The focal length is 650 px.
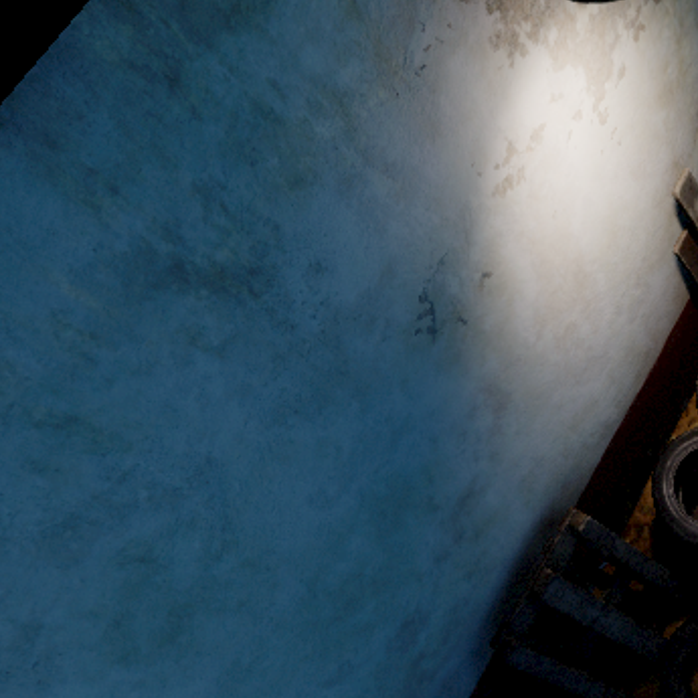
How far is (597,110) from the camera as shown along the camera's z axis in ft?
8.09

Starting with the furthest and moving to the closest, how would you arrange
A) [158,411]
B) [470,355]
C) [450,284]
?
[470,355], [450,284], [158,411]

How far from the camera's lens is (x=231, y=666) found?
2.22 meters

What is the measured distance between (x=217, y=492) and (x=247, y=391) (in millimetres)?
311

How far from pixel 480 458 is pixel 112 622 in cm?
148

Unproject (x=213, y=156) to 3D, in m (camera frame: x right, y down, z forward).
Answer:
(-0.31, -0.46, 1.62)

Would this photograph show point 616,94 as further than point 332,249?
Yes

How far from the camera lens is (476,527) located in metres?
2.89

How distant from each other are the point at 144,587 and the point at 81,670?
248 mm

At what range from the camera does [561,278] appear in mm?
2683

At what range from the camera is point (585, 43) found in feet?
7.52

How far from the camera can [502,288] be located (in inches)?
96.8

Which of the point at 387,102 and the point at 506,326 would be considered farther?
the point at 506,326

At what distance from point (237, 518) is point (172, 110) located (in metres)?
1.17

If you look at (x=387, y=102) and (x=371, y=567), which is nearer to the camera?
(x=387, y=102)

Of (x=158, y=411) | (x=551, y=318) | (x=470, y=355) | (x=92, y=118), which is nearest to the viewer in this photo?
(x=92, y=118)

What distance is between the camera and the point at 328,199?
72.9 inches

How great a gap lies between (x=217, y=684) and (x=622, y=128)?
260 cm

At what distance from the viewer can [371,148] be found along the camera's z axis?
6.17ft

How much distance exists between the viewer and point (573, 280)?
2745 mm

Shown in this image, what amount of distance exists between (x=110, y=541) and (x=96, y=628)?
0.26m

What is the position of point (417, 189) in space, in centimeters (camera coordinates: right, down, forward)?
(23, -51, 203)

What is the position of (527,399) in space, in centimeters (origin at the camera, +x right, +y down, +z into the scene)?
(81, 23, 282)
